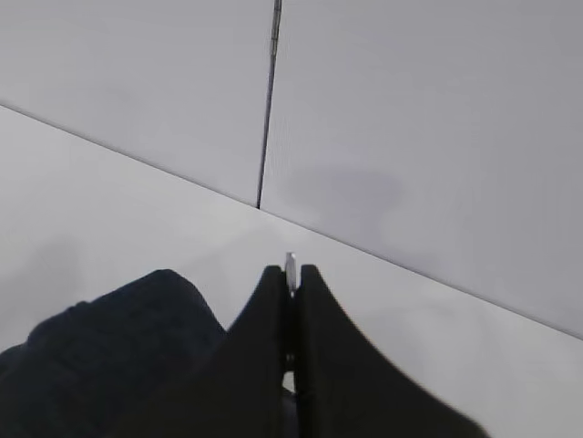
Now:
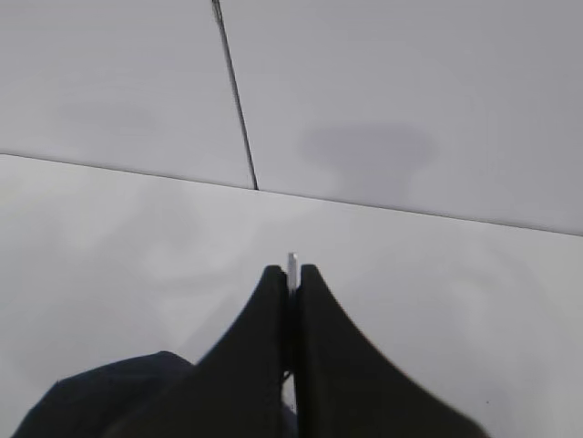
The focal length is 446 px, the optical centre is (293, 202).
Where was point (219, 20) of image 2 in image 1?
[274, 57]
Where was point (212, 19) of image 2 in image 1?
[268, 55]
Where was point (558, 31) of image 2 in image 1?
[556, 143]
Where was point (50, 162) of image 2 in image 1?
[69, 136]
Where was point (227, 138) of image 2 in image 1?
[246, 156]
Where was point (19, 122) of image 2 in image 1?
[53, 92]
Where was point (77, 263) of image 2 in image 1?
[77, 236]
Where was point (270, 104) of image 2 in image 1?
[295, 137]
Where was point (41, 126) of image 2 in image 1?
[73, 101]
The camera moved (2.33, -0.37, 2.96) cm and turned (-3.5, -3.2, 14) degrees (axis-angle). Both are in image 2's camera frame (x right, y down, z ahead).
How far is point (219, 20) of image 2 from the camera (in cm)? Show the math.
In image 1: (274, 57)
Lens distortion: small
With the camera's turn undone = (274, 57) rotated by (3.5, 3.2, -14) degrees = (260, 33)
Shift in x = 260 - 219 = 41 px
Pixels from centre = 260 - 293 = -33 px
Depth = (focal length * move right - pixels from centre * move ahead) / shift = (446 * 2.33 - (-33) * 2.96) / 41 = (1039.18 - (-97.68)) / 41 = 1136.86 / 41 = 27.7 cm
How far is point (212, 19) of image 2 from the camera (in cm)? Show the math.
In image 1: (268, 55)
Lens distortion: small
With the camera's turn undone = (268, 55) rotated by (3.5, 3.2, -14) degrees = (254, 33)
Shift in x = 254 - 212 = 42 px
Pixels from centre = 254 - 293 = -39 px
Depth = (focal length * move right - pixels from centre * move ahead) / shift = (446 * 2.33 - (-39) * 2.96) / 42 = (1039.18 - (-115.44)) / 42 = 1154.62 / 42 = 27.5 cm
